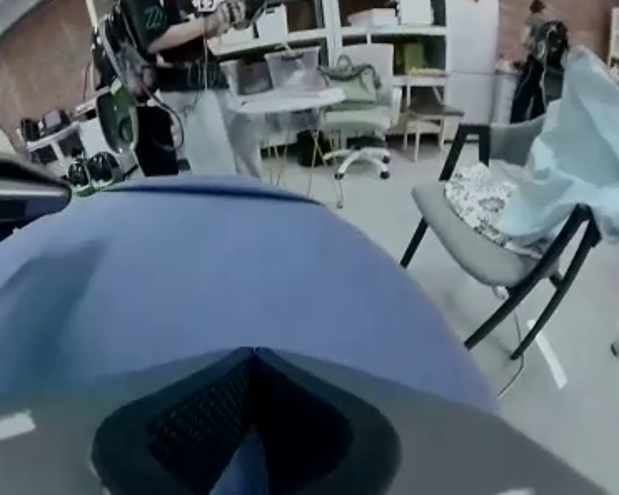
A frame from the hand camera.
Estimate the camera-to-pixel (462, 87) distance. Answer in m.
1.96 m
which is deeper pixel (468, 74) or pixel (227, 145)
Pixel (468, 74)
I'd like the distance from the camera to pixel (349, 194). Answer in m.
1.66 m
